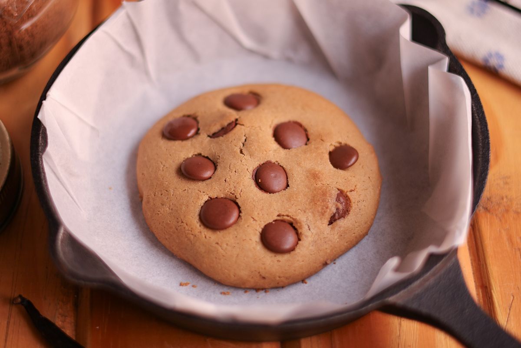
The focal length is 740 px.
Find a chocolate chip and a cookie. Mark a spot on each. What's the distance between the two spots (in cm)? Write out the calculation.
Chocolate chip: pixel (219, 213), depth ≈ 31.2 cm
Cookie: pixel (258, 185), depth ≈ 32.2 cm
Offset across the image ≈ 2.0 cm
Depth offset = 32.2 − 31.2 = 1.0 cm
Straight-line distance = √(offset across the image² + depth offset²) = √(2.0² + 1.0²) = 2.2 cm
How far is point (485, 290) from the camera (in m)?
0.32
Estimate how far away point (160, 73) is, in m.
0.38
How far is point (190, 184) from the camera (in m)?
0.33
